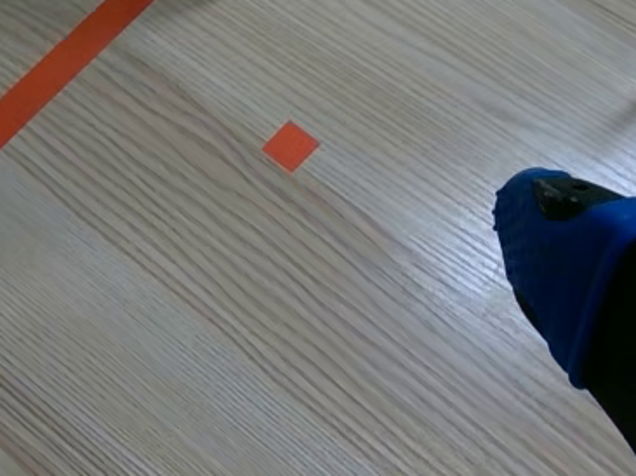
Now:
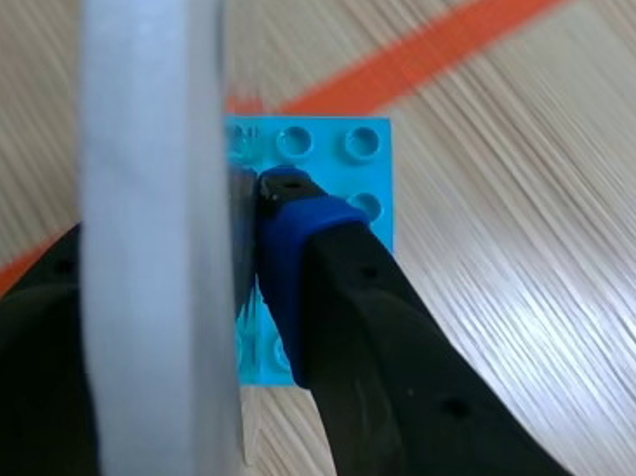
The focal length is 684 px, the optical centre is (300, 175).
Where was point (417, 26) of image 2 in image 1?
out of view
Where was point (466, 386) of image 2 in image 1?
on the gripper
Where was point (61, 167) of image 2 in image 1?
out of view
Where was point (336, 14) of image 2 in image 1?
out of view
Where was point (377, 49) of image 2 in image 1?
out of view
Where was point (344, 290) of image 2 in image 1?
on the gripper
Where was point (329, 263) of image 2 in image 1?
on the gripper
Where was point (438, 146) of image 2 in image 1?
out of view
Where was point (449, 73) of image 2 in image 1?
out of view
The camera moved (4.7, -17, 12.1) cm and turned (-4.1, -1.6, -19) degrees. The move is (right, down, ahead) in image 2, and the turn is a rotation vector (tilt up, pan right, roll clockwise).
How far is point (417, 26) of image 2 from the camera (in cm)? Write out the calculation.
In image 1: out of view, so can't triangulate
Depth ~ 26.4 cm
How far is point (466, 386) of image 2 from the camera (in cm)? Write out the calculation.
In image 1: it moves with the camera, so can't triangulate
Depth ~ 6.9 cm
